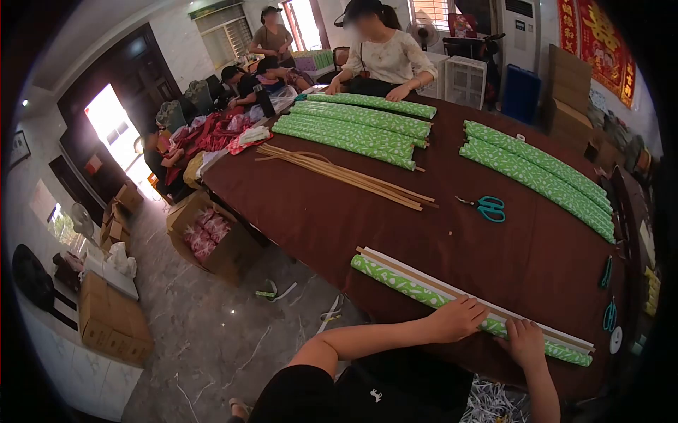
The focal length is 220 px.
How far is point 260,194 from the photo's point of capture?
0.708m

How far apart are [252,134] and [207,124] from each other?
1.577m

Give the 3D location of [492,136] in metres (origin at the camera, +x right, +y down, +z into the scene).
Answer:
(0.538, -0.267, 0.581)

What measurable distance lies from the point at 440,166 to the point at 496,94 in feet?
8.744

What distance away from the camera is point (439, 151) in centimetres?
64.9

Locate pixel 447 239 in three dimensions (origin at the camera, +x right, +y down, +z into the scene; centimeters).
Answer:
(25.7, 6.5, 46.6)

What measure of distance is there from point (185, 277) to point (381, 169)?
1.861 m

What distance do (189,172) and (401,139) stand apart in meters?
1.732

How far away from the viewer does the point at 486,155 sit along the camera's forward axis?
566 mm

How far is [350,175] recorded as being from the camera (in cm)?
65.4

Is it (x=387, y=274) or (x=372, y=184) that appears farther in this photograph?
(x=372, y=184)

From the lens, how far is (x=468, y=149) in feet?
1.960

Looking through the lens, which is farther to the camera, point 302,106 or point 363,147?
point 302,106

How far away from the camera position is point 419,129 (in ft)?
2.196

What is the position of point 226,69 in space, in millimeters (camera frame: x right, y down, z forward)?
(-1361, -1736, 1954)

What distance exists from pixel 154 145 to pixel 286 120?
174.6 cm

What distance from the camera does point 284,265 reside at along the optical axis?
143.4 centimetres

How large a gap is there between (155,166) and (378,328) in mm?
2430

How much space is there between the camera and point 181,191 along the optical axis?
1.925 m

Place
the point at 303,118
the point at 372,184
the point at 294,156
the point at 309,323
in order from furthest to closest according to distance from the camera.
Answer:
1. the point at 309,323
2. the point at 303,118
3. the point at 294,156
4. the point at 372,184

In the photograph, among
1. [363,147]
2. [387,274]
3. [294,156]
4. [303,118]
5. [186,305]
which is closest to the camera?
[387,274]

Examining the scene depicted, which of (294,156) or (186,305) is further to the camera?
(186,305)

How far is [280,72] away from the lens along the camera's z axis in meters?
1.605
